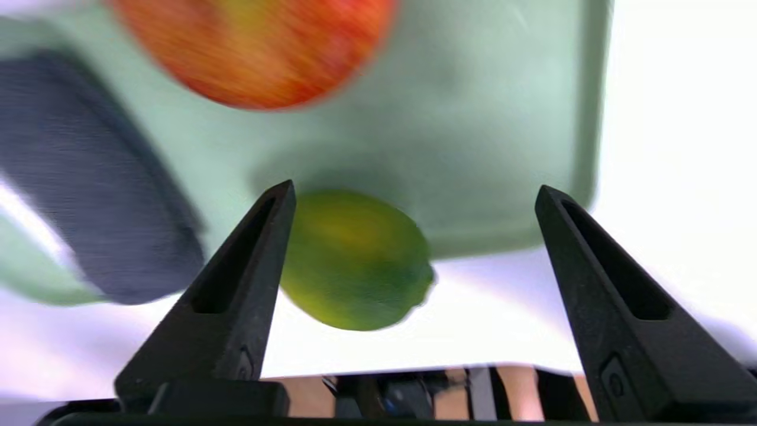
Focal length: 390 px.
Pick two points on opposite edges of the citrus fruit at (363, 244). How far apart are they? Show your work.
Physical size ≈ 6.2 cm
Endpoints: (347, 330), (373, 197)
Apparent size = √((373 − 347)² + (330 − 197)²) = 136 px
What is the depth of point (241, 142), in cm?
19.3
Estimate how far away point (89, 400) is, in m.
0.421
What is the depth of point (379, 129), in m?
0.181
